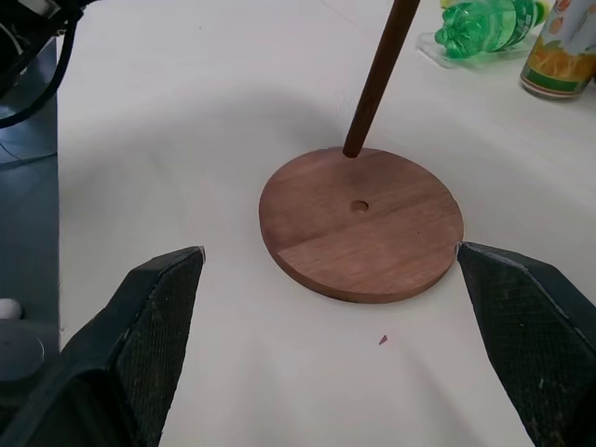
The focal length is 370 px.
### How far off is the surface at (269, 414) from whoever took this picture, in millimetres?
179

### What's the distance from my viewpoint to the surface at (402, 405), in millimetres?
183

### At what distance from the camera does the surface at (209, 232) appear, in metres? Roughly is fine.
0.26

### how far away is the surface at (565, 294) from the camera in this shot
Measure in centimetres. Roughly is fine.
7

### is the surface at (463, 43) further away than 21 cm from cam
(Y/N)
Y

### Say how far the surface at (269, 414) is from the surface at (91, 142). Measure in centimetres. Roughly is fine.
28

